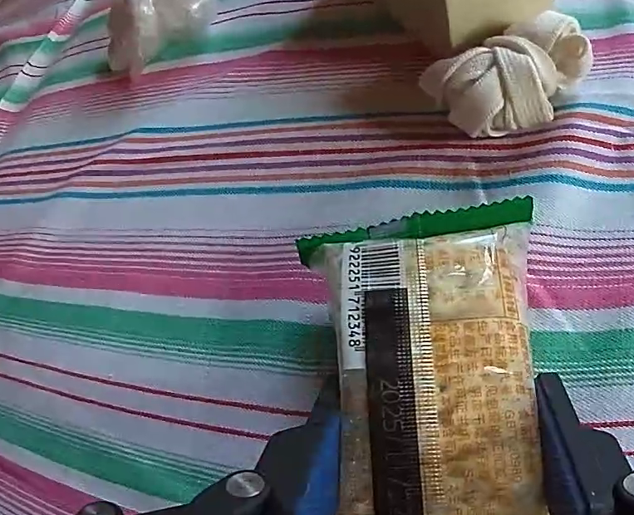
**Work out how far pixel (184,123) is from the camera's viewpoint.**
Roughly 20.0 cm

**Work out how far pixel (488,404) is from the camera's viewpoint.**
Roughly 9.7 cm

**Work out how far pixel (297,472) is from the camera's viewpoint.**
Roughly 8.6 cm

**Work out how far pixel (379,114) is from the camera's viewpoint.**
Roughly 17.0 cm

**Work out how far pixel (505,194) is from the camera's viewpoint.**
Roughly 14.0 cm

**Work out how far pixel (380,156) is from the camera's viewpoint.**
Roughly 16.2 cm

